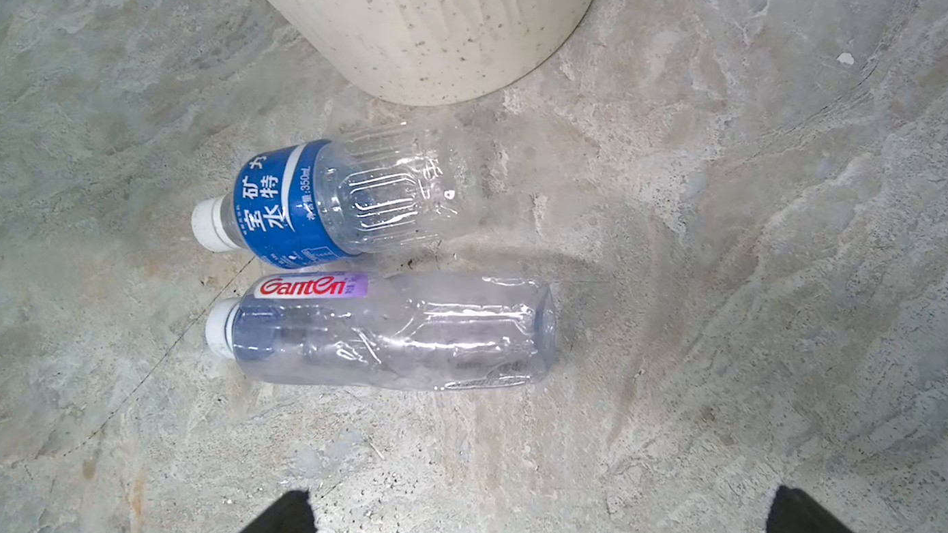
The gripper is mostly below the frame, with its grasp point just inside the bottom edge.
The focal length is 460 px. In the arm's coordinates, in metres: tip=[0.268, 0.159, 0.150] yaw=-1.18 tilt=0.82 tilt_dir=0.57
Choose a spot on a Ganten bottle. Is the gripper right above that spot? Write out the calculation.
Ganten bottle: at (389, 332)
Going straight down, the gripper lands at: (586, 462)
Error right in the picture ~ -0.087 m
Error up in the picture ~ 0.055 m
Picture right, in the arm's axes = (cos(yaw), sin(yaw)) = (cos(-1.18), sin(-1.18)) = (0.381, -0.925)
Picture up, in the arm's axes = (-sin(yaw), cos(yaw)) = (0.925, 0.381)
Move = error right * picture right + error up * picture up = -0.087 * (0.381, -0.925) + 0.055 * (0.925, 0.381) = (0.018, 0.101) m
Target = tip + move = (0.268, 0.159) + (0.018, 0.101) = (0.286, 0.260) m
Length of the move = sqrt(0.018**2 + 0.101**2) = 0.103 m
Lined up (within 0.02 m)? 0.103 >= 0.02, so no
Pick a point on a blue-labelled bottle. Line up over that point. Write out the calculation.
Blue-labelled bottle: at (327, 200)
Going straight down, the gripper lands at: (586, 462)
Error right in the picture ~ -0.122 m
Error up in the picture ~ 0.116 m
Picture right, in the arm's axes = (cos(yaw), sin(yaw)) = (cos(-1.18), sin(-1.18)) = (0.381, -0.925)
Picture up, in the arm's axes = (-sin(yaw), cos(yaw)) = (0.925, 0.381)
Move = error right * picture right + error up * picture up = -0.122 * (0.381, -0.925) + 0.116 * (0.925, 0.381) = (0.061, 0.157) m
Target = tip + move = (0.268, 0.159) + (0.061, 0.157) = (0.329, 0.316) m
Length of the move = sqrt(0.061**2 + 0.157**2) = 0.168 m
Lined up to begin with (within 0.02 m)? 0.168 >= 0.02, so no
